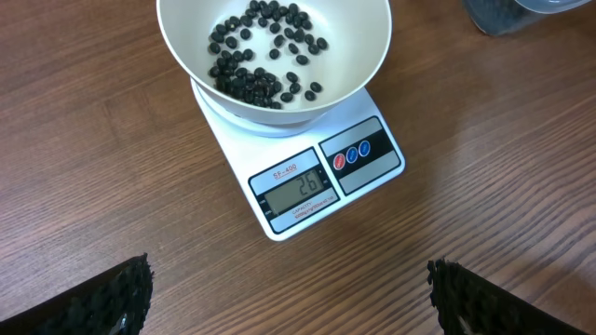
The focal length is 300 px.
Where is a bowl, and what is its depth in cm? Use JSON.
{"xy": [350, 21], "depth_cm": 26.8}
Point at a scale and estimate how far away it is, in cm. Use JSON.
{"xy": [309, 164], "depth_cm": 27.6}
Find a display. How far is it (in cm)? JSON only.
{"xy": [304, 185], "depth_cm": 27.3}
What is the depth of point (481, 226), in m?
0.31
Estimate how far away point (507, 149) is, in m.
0.34
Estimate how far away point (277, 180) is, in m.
0.27
